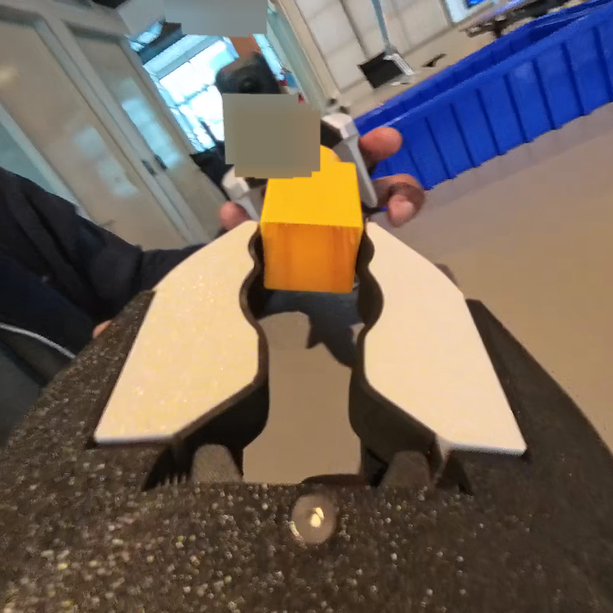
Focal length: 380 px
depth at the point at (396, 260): 0.107 metres.
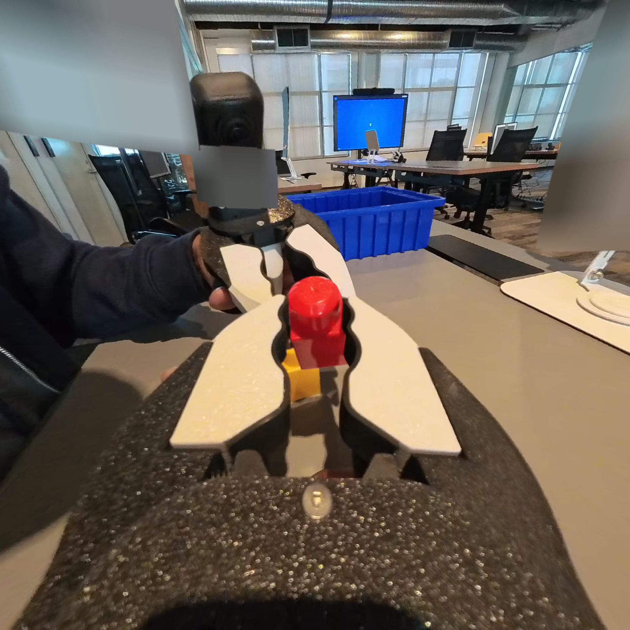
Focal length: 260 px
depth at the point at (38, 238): 0.298 metres.
